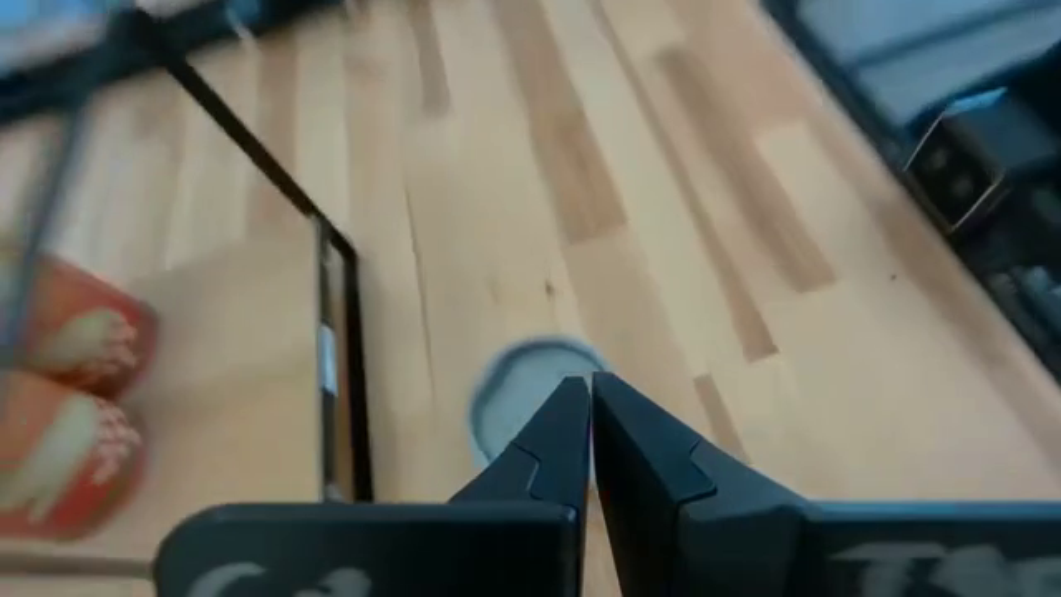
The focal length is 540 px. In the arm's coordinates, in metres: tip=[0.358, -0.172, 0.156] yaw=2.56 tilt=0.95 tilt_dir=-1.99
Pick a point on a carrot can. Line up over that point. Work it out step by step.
Carrot can: pixel (72, 445)
Going straight down, the gripper lands at: (634, 538)
Error right in the picture ~ -0.232 m
Error up in the picture ~ 0.031 m
Picture right, in the arm's axes = (cos(yaw), sin(yaw)) = (cos(2.56), sin(2.56)) = (-0.836, 0.549)
Picture up, in the arm's axes = (-sin(yaw), cos(yaw)) = (-0.549, -0.836)
Move = error right * picture right + error up * picture up = -0.232 * (-0.836, 0.549) + 0.031 * (-0.549, -0.836) = (0.177, -0.153) m
New position = tip + move = (0.358, -0.172) + (0.177, -0.153) = (0.535, -0.325) m
Distance to move = sqrt(0.177**2 + (-0.153)**2) = 0.234 m
Lined up before moving (within 0.02 m)? 0.234 >= 0.02, so no
